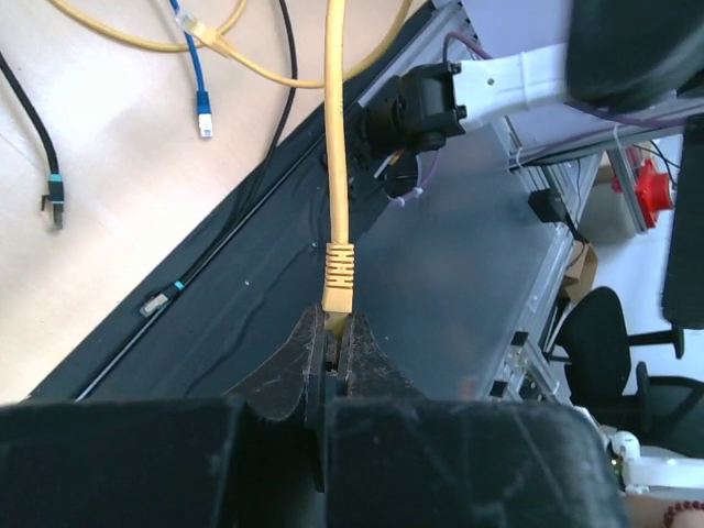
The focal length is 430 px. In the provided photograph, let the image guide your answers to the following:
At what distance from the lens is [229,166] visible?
0.444 metres

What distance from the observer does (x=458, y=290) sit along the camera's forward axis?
693 millimetres

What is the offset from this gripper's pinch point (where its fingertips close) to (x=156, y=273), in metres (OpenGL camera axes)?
(-0.176, 0.013, -0.244)

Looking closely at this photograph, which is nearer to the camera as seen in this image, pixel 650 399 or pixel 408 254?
pixel 408 254

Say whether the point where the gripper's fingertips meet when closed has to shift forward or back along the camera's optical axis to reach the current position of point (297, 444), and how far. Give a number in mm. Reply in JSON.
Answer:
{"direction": "back", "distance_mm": 96}

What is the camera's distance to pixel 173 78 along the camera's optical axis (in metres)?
0.409

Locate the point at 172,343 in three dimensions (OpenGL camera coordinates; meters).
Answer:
(-0.170, -0.068, -0.399)

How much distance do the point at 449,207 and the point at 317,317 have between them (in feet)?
1.924

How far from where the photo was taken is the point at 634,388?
6.474 feet

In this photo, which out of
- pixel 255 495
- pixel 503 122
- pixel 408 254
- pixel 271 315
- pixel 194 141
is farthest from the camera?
pixel 503 122

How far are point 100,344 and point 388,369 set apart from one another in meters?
0.353

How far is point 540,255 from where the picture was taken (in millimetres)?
876

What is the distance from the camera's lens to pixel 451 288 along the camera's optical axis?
68.2 centimetres

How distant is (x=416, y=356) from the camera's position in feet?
2.039

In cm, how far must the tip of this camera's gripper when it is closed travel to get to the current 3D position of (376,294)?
42.5

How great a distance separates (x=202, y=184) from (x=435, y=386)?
0.437 m

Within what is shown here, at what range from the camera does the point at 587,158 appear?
102.4 centimetres

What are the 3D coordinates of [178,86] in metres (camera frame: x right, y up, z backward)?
(-0.170, 0.177, -0.412)

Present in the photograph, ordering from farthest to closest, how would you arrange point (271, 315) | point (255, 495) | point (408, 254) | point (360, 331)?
point (408, 254) → point (271, 315) → point (360, 331) → point (255, 495)

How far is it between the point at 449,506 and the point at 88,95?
438 millimetres

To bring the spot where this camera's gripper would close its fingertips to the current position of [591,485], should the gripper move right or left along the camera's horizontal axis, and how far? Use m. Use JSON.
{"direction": "right", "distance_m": 0.022}

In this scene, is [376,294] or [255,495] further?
[376,294]

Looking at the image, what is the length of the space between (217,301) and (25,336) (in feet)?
0.511

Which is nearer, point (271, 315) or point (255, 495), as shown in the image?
point (255, 495)

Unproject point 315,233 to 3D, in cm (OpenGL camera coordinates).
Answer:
(-4.7, 4.3, -51.0)

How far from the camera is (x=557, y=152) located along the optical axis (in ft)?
2.440

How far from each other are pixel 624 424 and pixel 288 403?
82.03 inches
